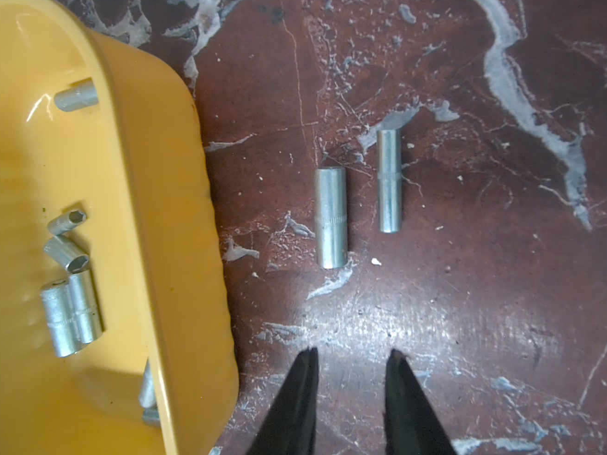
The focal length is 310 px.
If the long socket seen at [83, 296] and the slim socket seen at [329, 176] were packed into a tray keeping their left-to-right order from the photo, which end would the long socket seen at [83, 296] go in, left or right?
left
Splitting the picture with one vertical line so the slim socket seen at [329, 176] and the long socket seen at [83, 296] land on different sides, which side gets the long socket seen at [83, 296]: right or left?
left
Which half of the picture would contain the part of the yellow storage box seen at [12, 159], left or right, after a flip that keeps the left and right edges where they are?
left
